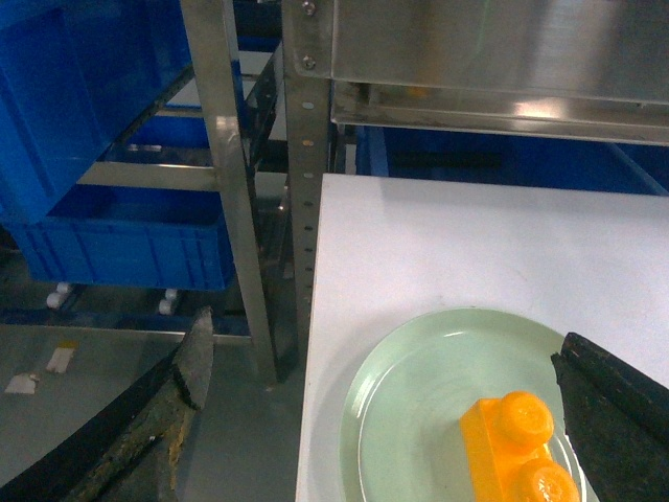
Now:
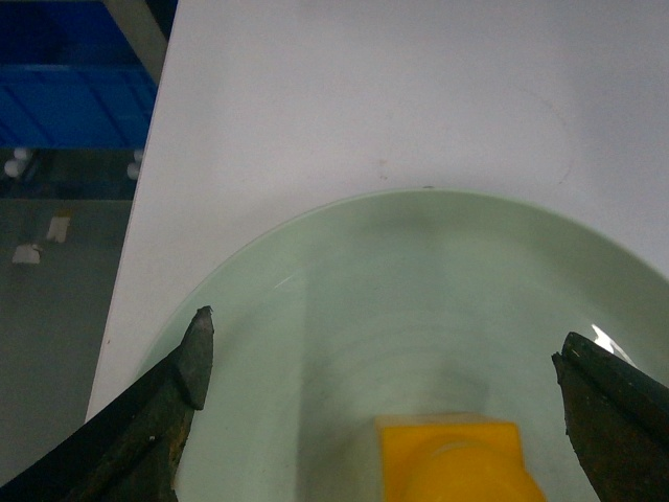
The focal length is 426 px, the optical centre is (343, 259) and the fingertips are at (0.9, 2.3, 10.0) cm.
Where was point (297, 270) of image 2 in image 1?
[411, 348]
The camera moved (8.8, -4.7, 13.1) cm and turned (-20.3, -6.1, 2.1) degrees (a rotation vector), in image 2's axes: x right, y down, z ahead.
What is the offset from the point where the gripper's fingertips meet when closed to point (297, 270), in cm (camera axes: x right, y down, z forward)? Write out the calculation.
Match in image 1: (411, 348)
Lens distortion: small
Corrected for the turn = (411, 348) rotated by (20.3, 6.1, -2.1) degrees = (459, 192)
Disparity in x = 459 - 297 = 162 px
Pixels from centre = 459 - 343 = 116 px
Depth = (focal length × move right - pixels from centre × move ahead) / disparity = (426 × 8.8 - 116 × 13.1) / 162 = (3748.8 - 1519.6) / 162 = 2229.2 / 162 = 13.8 cm
Right of the camera = (x - centre x) × depth / focal length = (297 - 343) × 13.8 / 426 = -1.5 cm
Down from the camera = (y - centre y) × depth / focal length = (270 - 259) × 13.8 / 426 = 0.4 cm
Offset = (right, down, depth) - fingertips = (-1.5, 0.4, 13.8) - (0.9, 2.3, 10.0) = (-2.4, -1.9, 3.8) cm
Between the fingers? no
